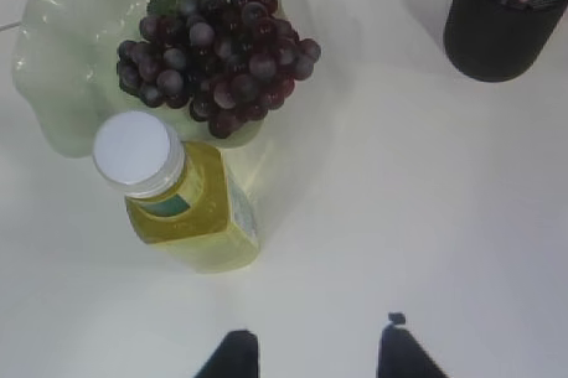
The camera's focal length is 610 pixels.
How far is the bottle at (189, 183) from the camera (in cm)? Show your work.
Real size ≈ 6.3 cm
Edges: (131, 219), (224, 163)
Size in the image = √((224 − 131)² + (219 − 163)²) = 109 px
Distance from the camera = focal length × real size ÷ size in the image = 610 × 6.3 ÷ 109 = 35.3 cm
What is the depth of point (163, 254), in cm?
48.8
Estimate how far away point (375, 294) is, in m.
0.464
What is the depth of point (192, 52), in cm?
46.2
